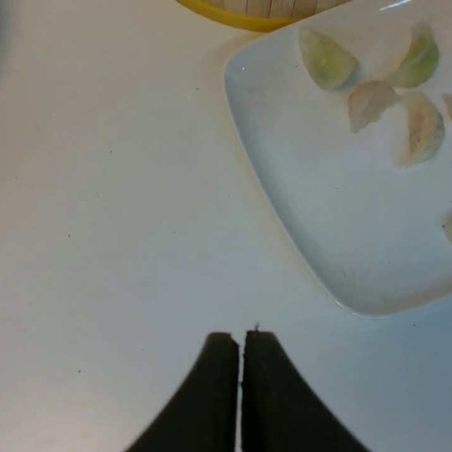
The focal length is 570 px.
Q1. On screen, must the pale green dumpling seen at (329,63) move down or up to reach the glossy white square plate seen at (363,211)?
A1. Down.

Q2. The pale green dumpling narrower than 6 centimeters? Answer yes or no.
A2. Yes.

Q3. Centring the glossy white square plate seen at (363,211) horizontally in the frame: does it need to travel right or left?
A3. Left.

